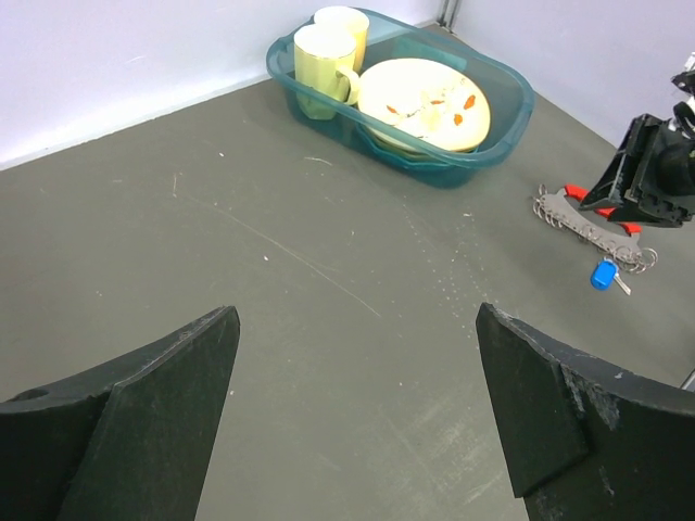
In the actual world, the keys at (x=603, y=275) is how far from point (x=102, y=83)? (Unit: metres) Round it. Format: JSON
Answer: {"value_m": 0.71}
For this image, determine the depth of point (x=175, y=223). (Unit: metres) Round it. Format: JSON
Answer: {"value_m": 0.52}
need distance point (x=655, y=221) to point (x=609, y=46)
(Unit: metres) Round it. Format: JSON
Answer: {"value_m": 0.38}
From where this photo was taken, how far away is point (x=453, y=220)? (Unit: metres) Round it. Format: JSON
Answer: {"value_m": 0.57}
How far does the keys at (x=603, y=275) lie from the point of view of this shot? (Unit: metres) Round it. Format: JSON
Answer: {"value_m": 0.54}
